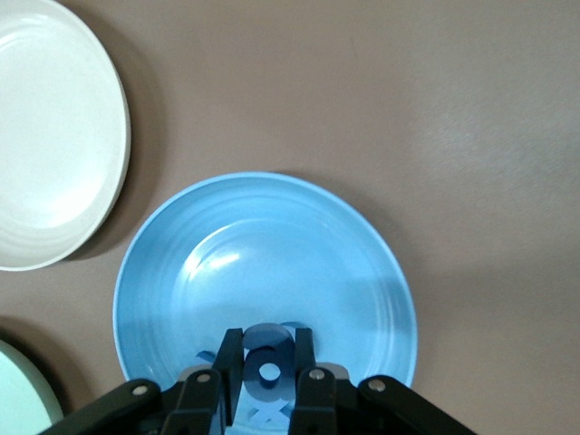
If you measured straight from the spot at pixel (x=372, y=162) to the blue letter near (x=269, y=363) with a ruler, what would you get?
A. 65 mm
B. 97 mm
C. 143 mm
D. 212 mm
C.

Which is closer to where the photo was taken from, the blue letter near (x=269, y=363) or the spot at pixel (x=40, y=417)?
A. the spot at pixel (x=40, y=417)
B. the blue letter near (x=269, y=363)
B.

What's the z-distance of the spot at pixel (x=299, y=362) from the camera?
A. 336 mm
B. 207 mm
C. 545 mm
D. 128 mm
D.

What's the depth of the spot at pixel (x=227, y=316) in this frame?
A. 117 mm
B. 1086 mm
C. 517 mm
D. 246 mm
D.

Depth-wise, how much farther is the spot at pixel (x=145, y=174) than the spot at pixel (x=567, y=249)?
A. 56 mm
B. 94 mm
A.

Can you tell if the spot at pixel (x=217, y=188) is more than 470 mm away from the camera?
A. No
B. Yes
A.

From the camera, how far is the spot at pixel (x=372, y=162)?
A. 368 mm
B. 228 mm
B.

